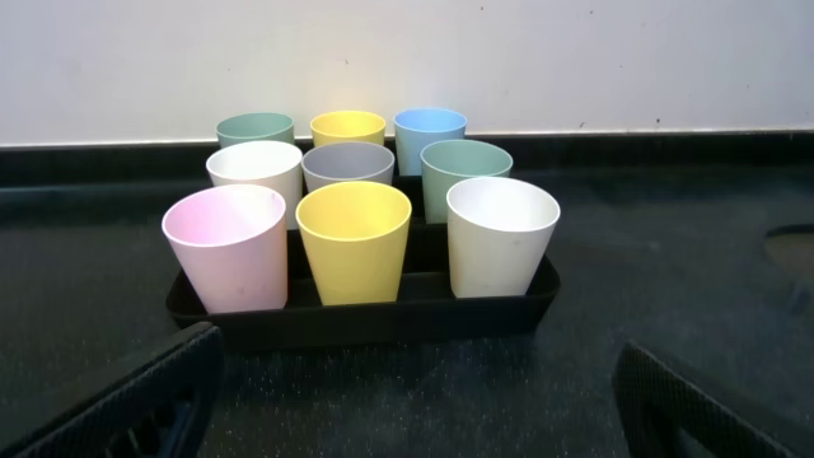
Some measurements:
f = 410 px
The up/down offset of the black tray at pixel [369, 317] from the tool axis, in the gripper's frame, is 3.7in down.
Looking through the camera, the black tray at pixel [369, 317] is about 10.5in away.
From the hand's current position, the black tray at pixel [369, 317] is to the left.
